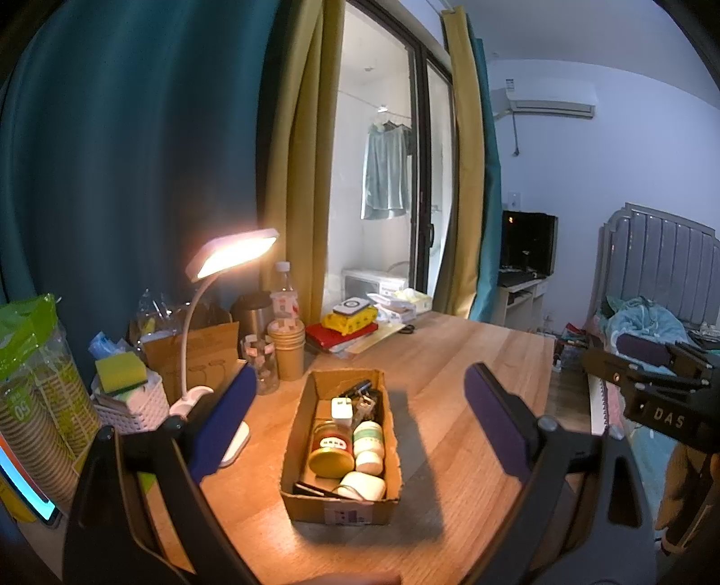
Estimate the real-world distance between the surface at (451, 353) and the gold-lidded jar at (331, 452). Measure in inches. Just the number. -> 17.4
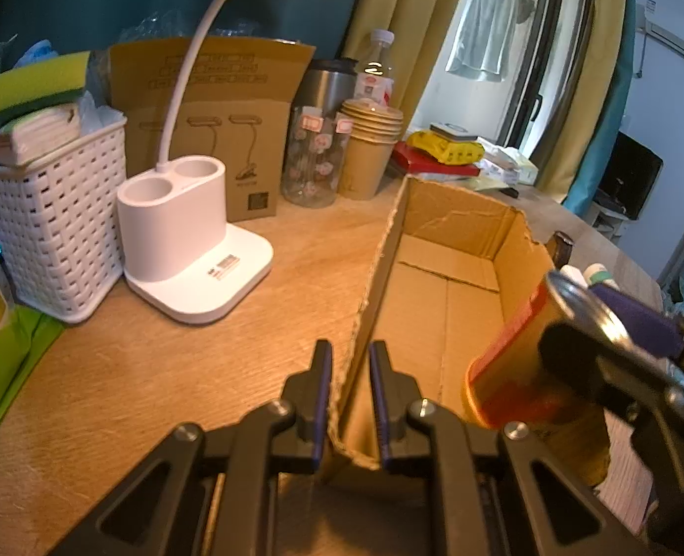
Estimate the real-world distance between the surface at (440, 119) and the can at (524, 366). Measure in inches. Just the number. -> 102.3
